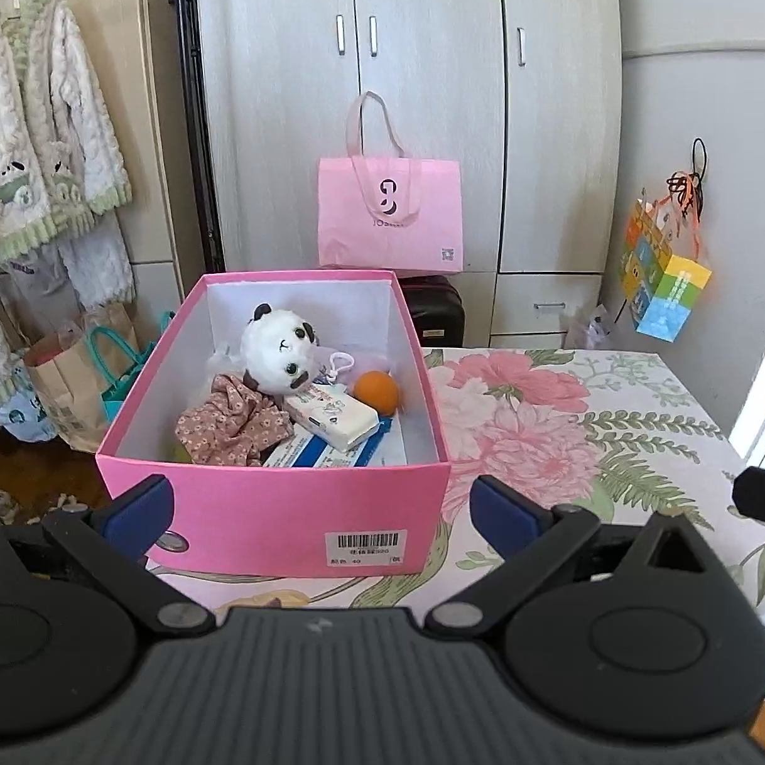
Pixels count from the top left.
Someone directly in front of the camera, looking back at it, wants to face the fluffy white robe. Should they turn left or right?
right
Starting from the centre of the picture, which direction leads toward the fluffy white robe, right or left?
left
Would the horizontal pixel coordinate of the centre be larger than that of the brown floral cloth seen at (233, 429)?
yes
